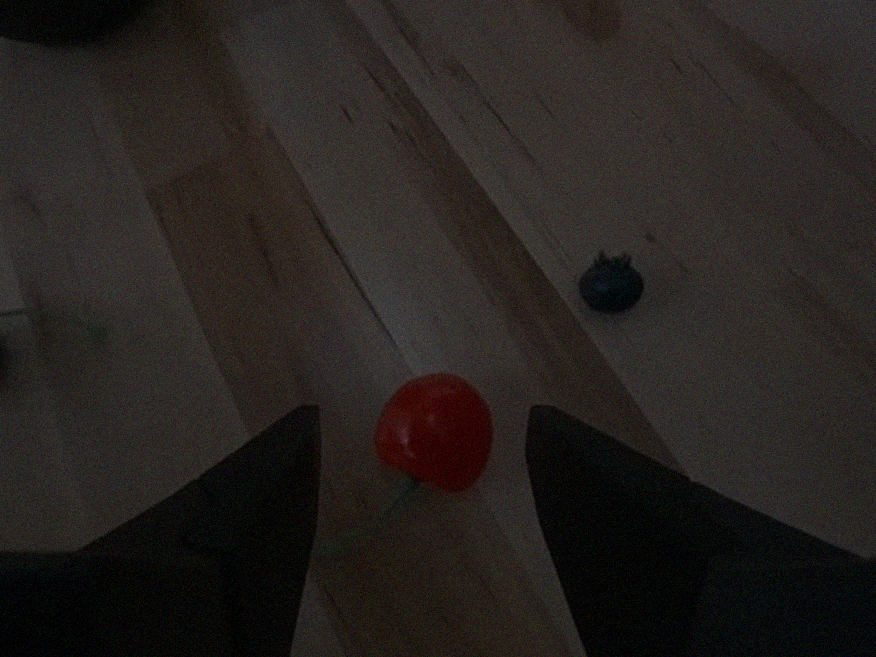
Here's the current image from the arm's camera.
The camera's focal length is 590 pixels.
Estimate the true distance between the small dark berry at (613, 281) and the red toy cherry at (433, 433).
approx. 60 mm
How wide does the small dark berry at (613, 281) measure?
approx. 14 mm
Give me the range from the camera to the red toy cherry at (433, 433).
approx. 127 mm
